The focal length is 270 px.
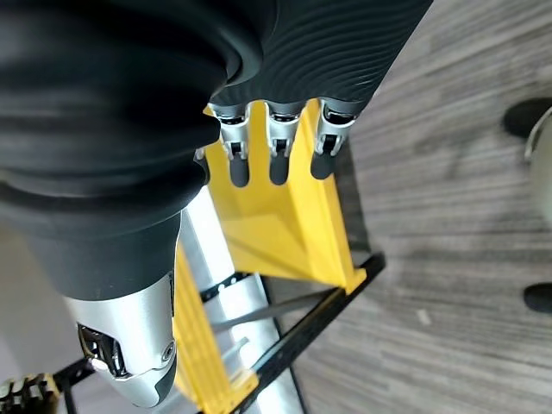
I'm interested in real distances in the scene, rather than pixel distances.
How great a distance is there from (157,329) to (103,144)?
0.187ft

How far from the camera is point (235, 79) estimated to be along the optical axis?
71 mm

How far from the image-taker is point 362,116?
1.975 feet

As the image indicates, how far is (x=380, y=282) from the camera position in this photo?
726 millimetres

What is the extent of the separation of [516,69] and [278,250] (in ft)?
1.791

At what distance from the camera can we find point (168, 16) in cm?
4.5

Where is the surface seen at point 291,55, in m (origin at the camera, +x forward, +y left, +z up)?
(0.082, -0.008, 0.050)

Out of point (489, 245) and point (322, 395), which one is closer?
point (489, 245)

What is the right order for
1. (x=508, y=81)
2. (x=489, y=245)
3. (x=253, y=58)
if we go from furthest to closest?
(x=489, y=245) → (x=508, y=81) → (x=253, y=58)

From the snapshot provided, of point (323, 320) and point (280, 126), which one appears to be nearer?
point (280, 126)

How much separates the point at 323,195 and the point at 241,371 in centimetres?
33.2

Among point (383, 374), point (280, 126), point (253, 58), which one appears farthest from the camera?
point (383, 374)

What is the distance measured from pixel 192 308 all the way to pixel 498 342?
2.125 ft

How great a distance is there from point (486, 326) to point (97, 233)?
0.759 m

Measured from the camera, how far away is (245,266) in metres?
0.863

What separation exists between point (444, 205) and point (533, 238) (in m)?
0.145

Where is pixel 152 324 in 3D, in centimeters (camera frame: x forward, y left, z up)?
(7.9, 3.2, -3.0)

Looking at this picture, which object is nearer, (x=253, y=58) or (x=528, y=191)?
(x=253, y=58)

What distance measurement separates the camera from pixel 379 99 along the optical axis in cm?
56.8

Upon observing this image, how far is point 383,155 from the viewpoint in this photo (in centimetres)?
60.1

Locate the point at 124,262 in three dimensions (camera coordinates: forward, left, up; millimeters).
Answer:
(64, 32, -10)

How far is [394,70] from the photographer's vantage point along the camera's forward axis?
0.532 m

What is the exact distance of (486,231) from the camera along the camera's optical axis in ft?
1.706
